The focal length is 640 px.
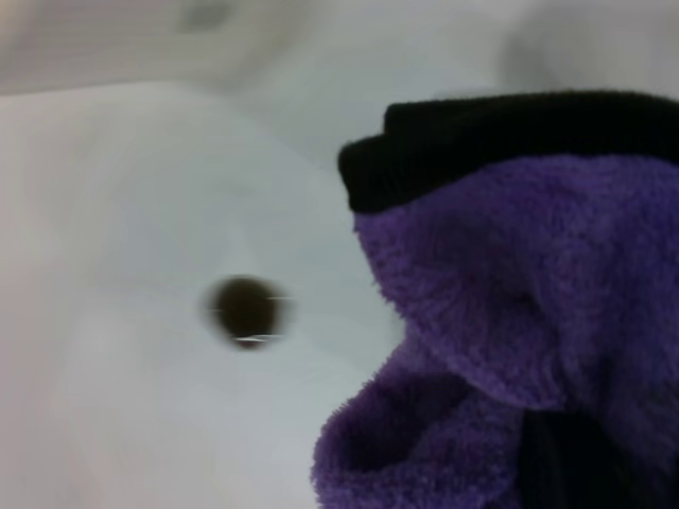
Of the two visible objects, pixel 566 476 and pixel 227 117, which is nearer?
pixel 566 476

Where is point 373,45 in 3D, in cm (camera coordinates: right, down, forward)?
(1.2, -6.4, 19.2)

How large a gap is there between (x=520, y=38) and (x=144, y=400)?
0.576 ft

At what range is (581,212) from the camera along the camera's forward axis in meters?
0.101

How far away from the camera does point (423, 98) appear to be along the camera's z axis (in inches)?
7.54

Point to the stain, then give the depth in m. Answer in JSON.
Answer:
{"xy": [246, 310], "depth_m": 0.221}

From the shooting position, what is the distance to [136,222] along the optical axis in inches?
8.86

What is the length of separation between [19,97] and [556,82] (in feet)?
0.583

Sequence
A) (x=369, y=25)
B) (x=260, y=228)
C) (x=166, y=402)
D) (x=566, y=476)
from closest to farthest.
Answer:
(x=566, y=476)
(x=369, y=25)
(x=260, y=228)
(x=166, y=402)

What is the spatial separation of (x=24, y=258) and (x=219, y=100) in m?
0.097

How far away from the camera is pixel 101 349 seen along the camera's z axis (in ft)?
0.785

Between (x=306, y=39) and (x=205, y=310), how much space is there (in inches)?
3.78

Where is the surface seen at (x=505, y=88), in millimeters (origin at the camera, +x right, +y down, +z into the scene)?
(49, -49, 185)

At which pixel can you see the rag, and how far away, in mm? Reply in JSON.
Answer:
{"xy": [509, 319], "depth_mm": 110}

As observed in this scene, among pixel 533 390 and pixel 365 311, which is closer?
pixel 533 390

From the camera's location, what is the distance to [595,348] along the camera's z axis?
0.347 ft

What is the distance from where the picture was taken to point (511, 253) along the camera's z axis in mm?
108

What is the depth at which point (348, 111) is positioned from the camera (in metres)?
0.198

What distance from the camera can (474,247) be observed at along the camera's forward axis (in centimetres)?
10.8
